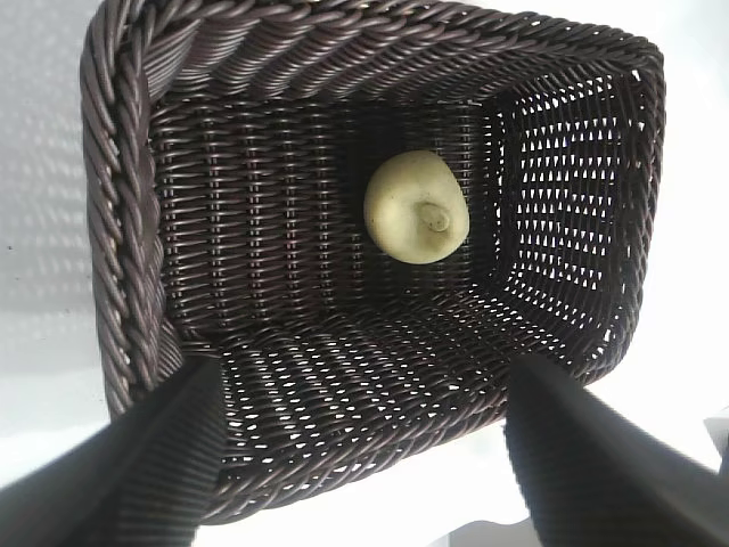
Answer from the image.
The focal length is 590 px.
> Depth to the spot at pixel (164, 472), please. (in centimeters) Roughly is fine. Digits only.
8
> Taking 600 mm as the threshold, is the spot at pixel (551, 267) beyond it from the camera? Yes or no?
No.
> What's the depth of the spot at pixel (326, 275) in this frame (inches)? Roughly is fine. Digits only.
13
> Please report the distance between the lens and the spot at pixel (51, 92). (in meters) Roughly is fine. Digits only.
0.25
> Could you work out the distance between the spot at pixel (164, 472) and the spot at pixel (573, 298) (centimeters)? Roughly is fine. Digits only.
30
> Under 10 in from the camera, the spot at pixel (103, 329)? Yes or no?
Yes.
